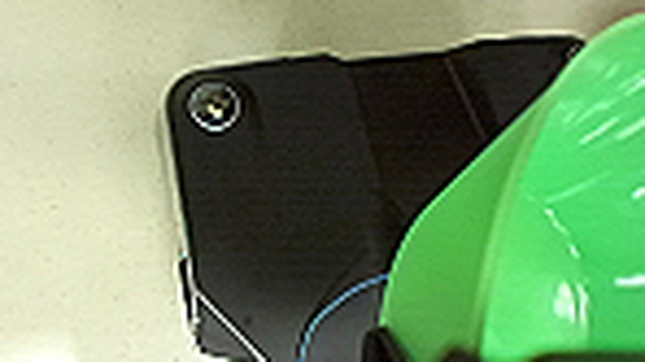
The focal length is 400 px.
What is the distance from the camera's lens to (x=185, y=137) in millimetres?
429

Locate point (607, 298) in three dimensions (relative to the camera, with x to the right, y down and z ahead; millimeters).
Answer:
(129, 53, 179)

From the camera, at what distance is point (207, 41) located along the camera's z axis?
29.68 inches

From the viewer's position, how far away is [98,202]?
67.3 centimetres

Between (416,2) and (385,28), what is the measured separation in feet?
0.35

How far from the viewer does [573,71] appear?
130 millimetres

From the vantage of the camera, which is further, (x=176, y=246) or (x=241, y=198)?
(x=176, y=246)

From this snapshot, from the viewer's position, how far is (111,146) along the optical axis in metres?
0.69

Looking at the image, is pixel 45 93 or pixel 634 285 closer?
pixel 634 285

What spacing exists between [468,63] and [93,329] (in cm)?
70.9

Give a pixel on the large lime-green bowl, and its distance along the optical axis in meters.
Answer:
(573, 220), 0.182 meters

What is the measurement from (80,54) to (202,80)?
40.6cm

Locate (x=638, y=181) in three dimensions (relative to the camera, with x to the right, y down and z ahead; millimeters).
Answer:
(138, 0, 171)

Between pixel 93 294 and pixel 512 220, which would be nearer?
pixel 512 220

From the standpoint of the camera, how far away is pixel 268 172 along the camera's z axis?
437mm

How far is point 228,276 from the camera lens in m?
0.40

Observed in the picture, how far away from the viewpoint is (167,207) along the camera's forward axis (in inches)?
27.29

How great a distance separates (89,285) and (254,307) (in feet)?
1.34
